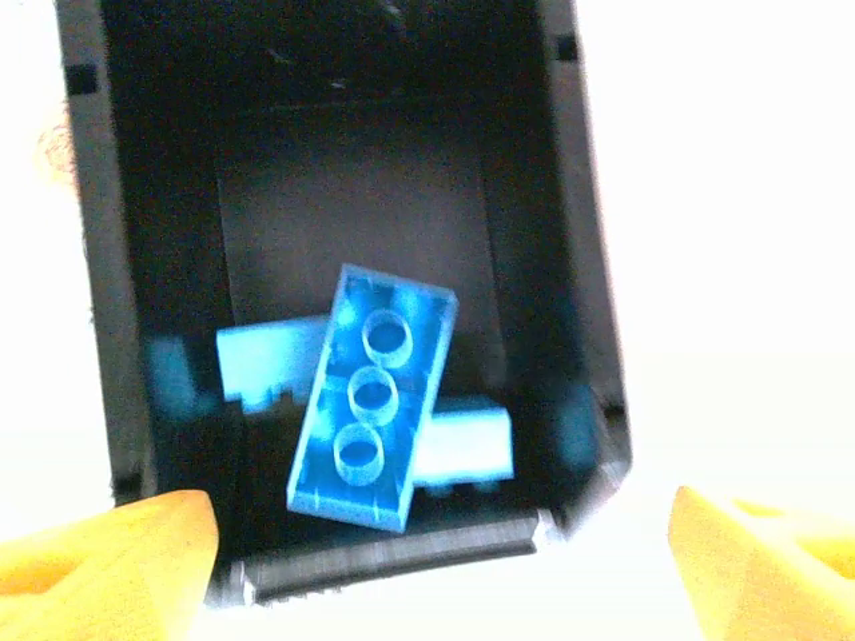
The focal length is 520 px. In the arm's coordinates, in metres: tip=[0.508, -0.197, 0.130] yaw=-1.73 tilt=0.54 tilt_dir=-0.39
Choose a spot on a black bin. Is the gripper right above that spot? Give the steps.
Black bin: at (265, 143)
Spot straight below the gripper: (415, 457)
Gap right in the picture ≈ -0.051 m
Gap up in the picture ≈ 0.108 m
Picture right, in the arm's axes = (cos(yaw), sin(yaw)) = (cos(-1.73), sin(-1.73)) = (-0.159, -0.987)
Picture up, in the arm's axes = (-sin(yaw), cos(yaw)) = (0.987, -0.159)
Move = gap right × picture right + gap up × picture up = -0.051 × (-0.159, -0.987) + 0.108 × (0.987, -0.159) = (0.115, 0.033) m
Target = tip + move = (0.508, -0.197) + (0.115, 0.033) = (0.623, -0.164) m
Distance to move = √(0.115² + 0.033²) = 0.120 m
Lined up (within 0.02 m)? 0.120 ≥ 0.02, so no
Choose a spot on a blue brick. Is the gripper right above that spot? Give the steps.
Blue brick: at (376, 387)
Spot straight below the gripper: (415, 457)
Gap right in the picture ≈ -0.011 m
Gap up in the picture ≈ 0.019 m
Picture right, in the arm's axes = (cos(yaw), sin(yaw)) = (cos(-1.73), sin(-1.73)) = (-0.159, -0.987)
Picture up, in the arm's axes = (-sin(yaw), cos(yaw)) = (0.987, -0.159)
Move = gap right × picture right + gap up × picture up = -0.011 × (-0.159, -0.987) + 0.019 × (0.987, -0.159) = (0.021, 0.008) m
Target = tip + move = (0.508, -0.197) + (0.021, 0.008) = (0.529, -0.189) m
Distance to move = √(0.021² + 0.008²) = 0.022 m
Lined up (within 0.02 m)? 0.022 ≥ 0.02, so no
